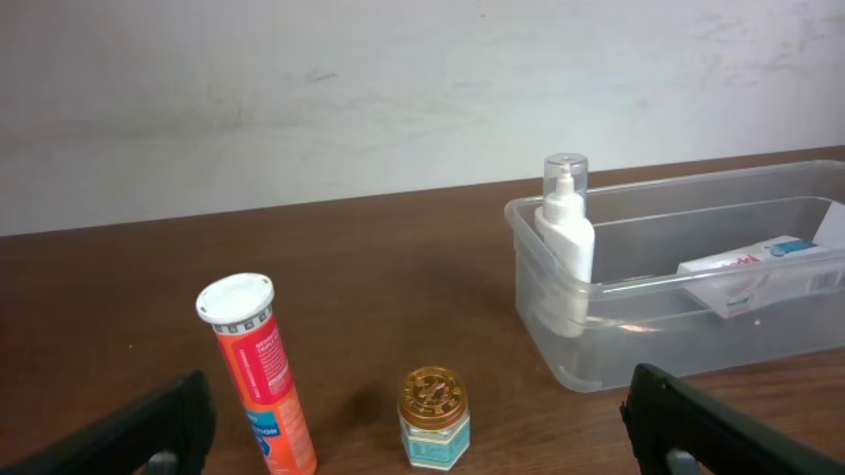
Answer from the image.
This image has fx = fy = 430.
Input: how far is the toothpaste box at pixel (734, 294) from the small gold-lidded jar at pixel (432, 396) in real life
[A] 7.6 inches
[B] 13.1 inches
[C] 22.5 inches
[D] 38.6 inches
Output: [A] 7.6 inches
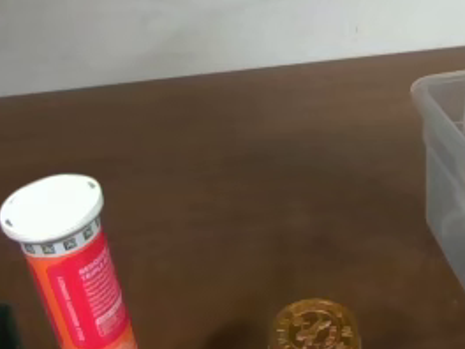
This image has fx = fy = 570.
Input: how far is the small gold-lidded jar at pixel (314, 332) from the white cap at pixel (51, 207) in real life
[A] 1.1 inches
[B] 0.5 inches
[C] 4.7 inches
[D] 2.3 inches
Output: [C] 4.7 inches
